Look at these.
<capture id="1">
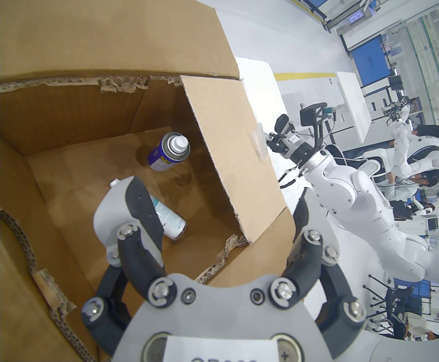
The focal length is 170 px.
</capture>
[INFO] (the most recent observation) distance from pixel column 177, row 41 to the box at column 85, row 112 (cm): 13.9
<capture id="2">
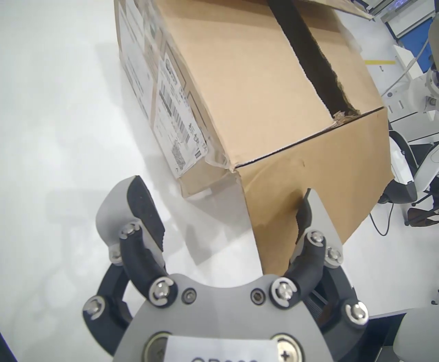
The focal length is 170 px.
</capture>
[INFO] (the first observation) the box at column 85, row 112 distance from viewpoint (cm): 17.9
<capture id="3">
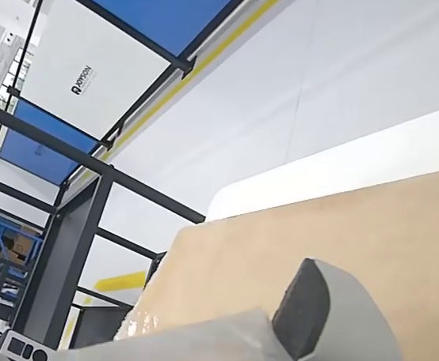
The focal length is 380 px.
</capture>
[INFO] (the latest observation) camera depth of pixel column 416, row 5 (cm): 148.9
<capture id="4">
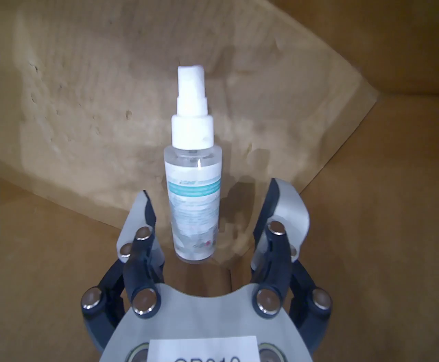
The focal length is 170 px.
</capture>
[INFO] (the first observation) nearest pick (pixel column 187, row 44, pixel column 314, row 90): pixel column 187, row 44
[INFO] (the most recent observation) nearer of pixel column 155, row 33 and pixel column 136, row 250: pixel column 136, row 250
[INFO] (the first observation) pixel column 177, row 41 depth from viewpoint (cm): 19.2
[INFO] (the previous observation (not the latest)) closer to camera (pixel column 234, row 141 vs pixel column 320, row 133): pixel column 320, row 133
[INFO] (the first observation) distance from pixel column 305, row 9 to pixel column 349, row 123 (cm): 266.7
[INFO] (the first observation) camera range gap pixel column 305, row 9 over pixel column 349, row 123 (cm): 60.8
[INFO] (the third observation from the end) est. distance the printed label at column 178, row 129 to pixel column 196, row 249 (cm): 17.0
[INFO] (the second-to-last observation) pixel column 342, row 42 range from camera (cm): 171.1
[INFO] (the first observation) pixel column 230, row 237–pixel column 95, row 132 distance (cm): 25.0
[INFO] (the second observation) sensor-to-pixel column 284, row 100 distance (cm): 12.4
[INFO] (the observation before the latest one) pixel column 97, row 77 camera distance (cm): 317.7
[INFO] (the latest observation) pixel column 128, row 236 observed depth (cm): 8.9
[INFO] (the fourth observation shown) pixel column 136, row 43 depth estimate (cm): 10.4
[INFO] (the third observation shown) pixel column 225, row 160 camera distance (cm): 194.4
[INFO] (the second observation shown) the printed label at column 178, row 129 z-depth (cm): 14.4
